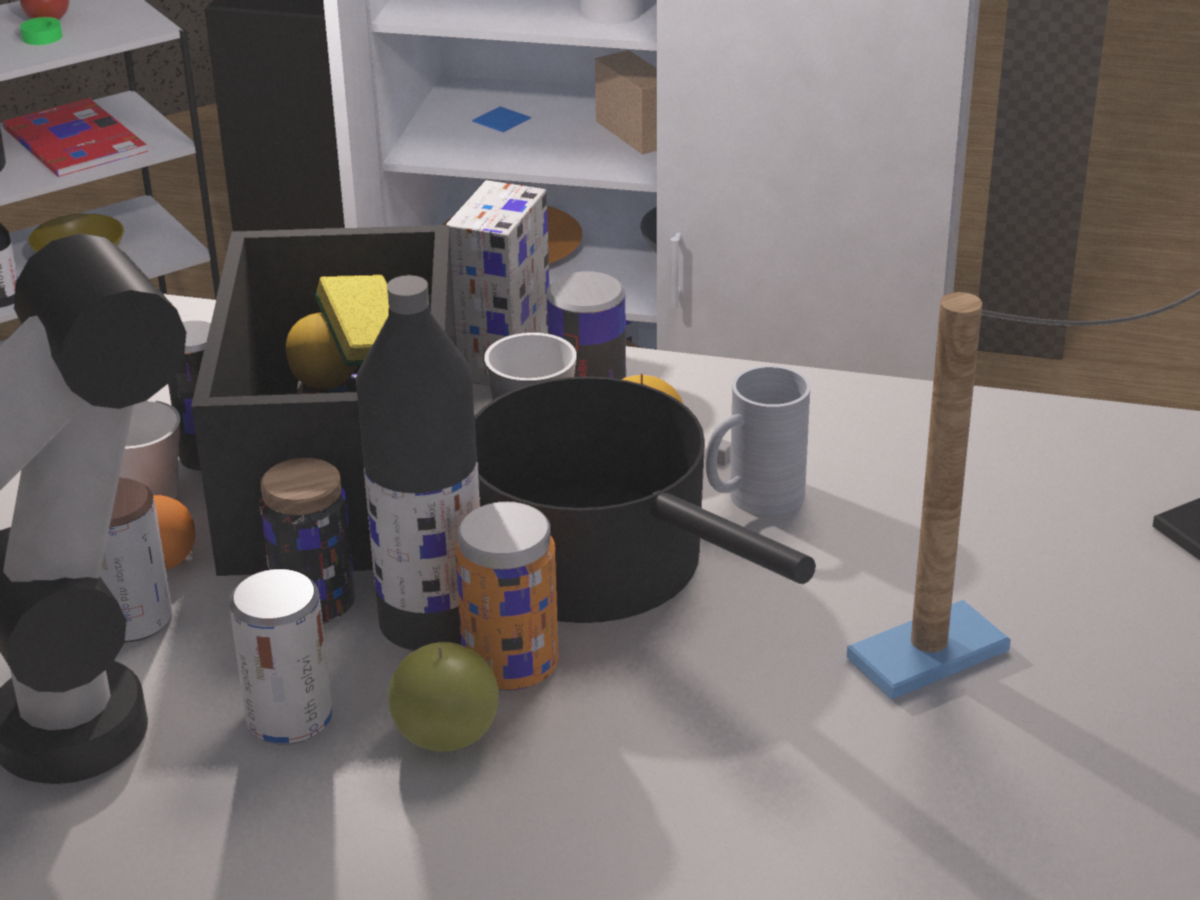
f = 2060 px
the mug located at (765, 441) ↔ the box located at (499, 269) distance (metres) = 0.32
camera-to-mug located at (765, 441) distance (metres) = 1.76
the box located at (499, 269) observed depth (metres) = 1.91
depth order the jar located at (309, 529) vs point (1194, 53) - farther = point (1194, 53)
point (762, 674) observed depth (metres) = 1.63
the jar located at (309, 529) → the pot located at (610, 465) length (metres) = 0.31
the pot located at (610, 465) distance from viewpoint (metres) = 1.83
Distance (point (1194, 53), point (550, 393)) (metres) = 3.23
